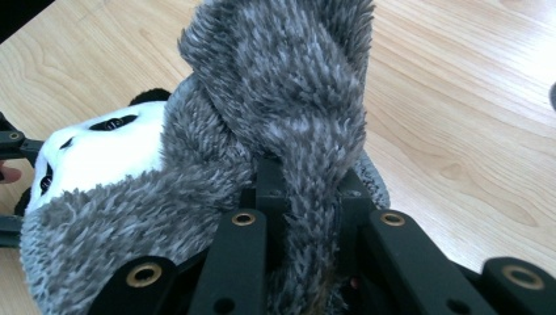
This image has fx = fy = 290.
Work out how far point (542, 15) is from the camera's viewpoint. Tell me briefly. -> Around 241 millimetres.
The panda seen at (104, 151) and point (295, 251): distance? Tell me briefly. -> ~121 millimetres
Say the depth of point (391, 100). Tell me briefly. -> The camera is 237 millimetres from point (391, 100).
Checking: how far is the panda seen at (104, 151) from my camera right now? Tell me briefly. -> Maybe 147 millimetres.
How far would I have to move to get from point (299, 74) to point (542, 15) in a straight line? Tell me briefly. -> That's roughly 287 millimetres.
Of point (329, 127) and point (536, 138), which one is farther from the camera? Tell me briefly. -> Point (536, 138) is more distant.
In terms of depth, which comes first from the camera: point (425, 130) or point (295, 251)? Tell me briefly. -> The closer one is point (295, 251).
